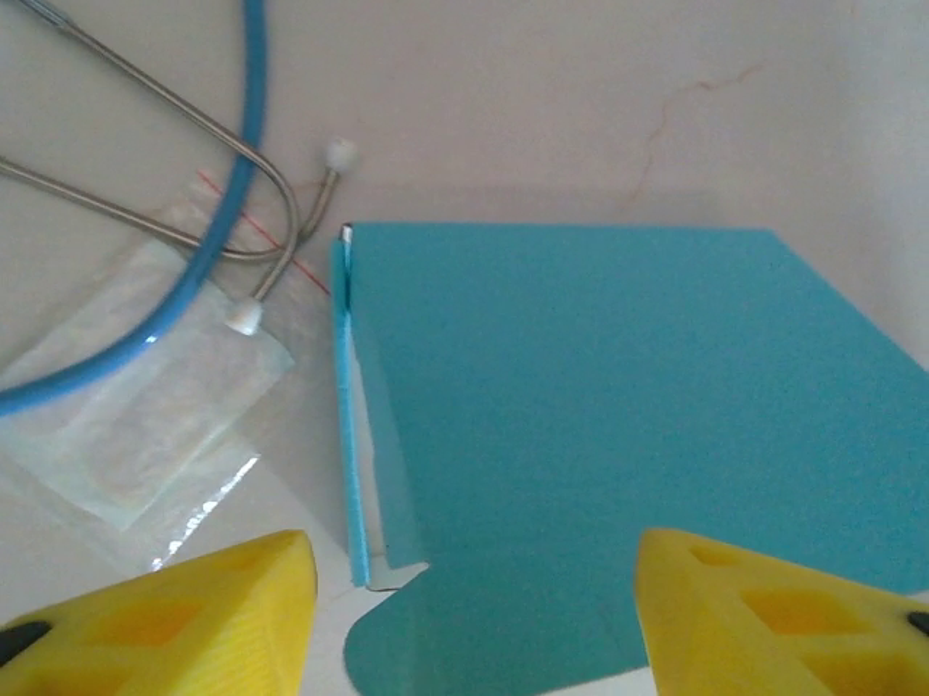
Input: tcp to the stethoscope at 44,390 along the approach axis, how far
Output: Estimated 9.4 cm.
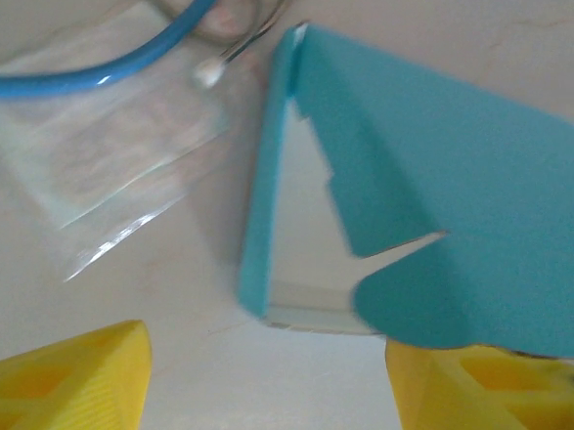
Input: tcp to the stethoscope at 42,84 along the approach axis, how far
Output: Estimated 8.3 cm.
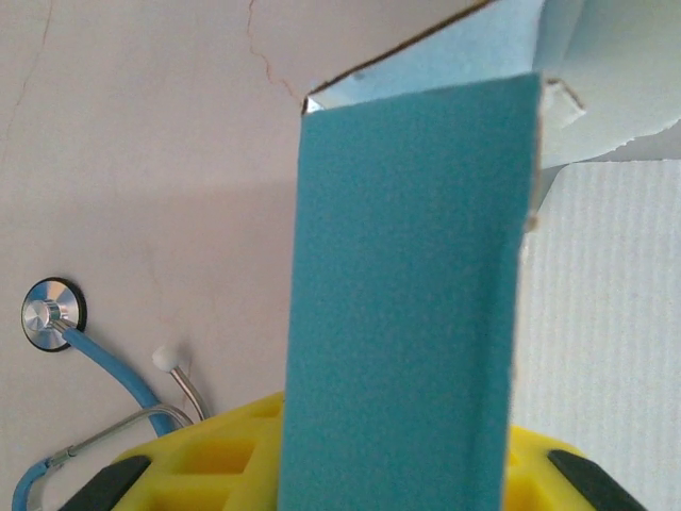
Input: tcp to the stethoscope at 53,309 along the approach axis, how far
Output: Estimated 14.1 cm.
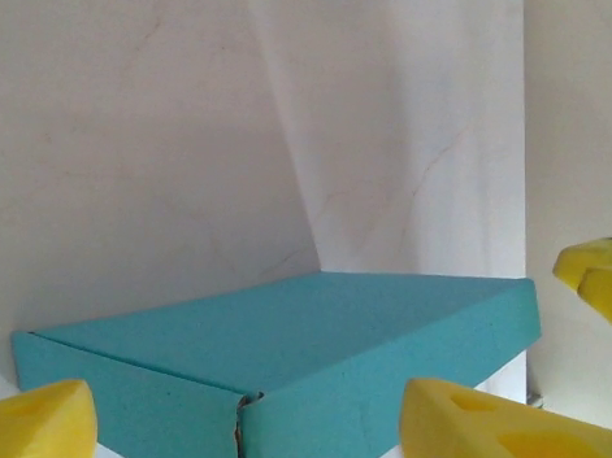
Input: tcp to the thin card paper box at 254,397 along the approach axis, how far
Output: Estimated 2.3 cm.
